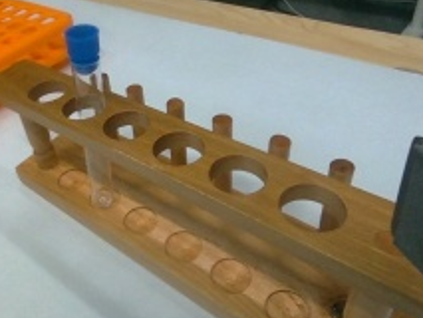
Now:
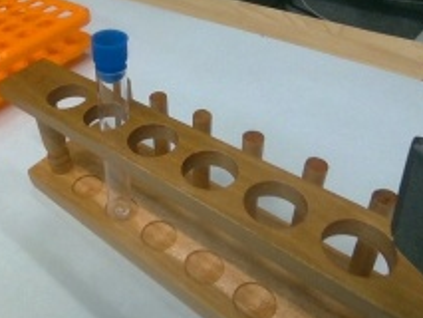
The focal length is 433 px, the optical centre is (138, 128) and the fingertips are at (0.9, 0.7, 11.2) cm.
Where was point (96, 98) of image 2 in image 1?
[73, 91]
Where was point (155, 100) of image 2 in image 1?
[132, 92]
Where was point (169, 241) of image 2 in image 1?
[150, 225]
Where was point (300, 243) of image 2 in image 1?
[259, 206]
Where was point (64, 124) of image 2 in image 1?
[44, 116]
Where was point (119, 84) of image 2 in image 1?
[95, 77]
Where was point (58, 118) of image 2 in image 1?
[38, 110]
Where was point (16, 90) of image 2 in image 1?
out of view
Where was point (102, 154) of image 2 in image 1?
[81, 141]
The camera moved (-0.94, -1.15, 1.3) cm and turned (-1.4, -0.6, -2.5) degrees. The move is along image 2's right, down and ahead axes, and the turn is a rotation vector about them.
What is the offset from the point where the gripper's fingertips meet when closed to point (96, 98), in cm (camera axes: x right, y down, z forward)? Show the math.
Match in image 1: (73, 91)
Lens distortion: small
With the camera's turn undone = (73, 91) rotated by (1.4, 0.6, 2.5) degrees = (79, 78)
Parallax in y = 78 - 98 = -20 px
Pixels from centre = 78 - 128 = -50 px
Depth = (focal length * move down - pixels from centre * move ahead) / parallax = (433 * (-1.15) - (-50) * 1.3) / (-20) = (-497.95 - (-65)) / (-20) = -432.95 / (-20) = 21.6 cm
Right of the camera = (x - centre x) * depth / focal length = (96 - 138) * 21.6 / 433 = -2.1 cm
Down from the camera = (y - centre y) * depth / focal length = (98 - 128) * 21.6 / 433 = -1.5 cm
Offset = (right, down, depth) - fingertips = (-2.1, -1.5, 21.6) - (0.9, 0.7, 11.2) = (-3.0, -2.2, 10.4) cm
Would the fingertips close on that exact spot? no
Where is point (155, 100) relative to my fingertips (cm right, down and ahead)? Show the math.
Match in image 1: (132, 92)
Lens distortion: small
With the camera's turn undone = (132, 92) rotated by (1.4, 0.6, 2.5) degrees = (138, 81)
Parallax in y = 81 - 100 = -19 px
Pixels from centre = 81 - 128 = -47 px
Depth = (focal length * move down - pixels from centre * move ahead) / parallax = (433 * (-1.15) - (-47) * 1.3) / (-19) = (-497.95 - (-61.1)) / (-19) = -436.85 / (-19) = 23.0 cm
Right of the camera = (x - centre x) * depth / focal length = (155 - 138) * 23.0 / 433 = 0.9 cm
Down from the camera = (y - centre y) * depth / focal length = (100 - 128) * 23.0 / 433 = -1.5 cm
Offset = (right, down, depth) - fingertips = (0.9, -1.5, 23.0) - (0.9, 0.7, 11.2) = (0.0, -2.2, 11.8) cm
Would the fingertips close on that exact spot? no
